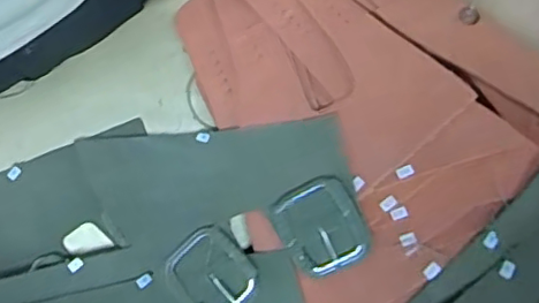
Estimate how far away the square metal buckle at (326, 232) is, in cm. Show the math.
Opposite edges: (301, 186), (342, 268)
Actual size ≈ 5.0 cm
Apparent size = sqrt((342 - 301)^2 + (268 - 186)^2) = 92 px
Focal length ≈ 680 px
Distance from the camera = focal length * actual size / apparent size = 680 * 5.0 / 92 = 37.0 cm
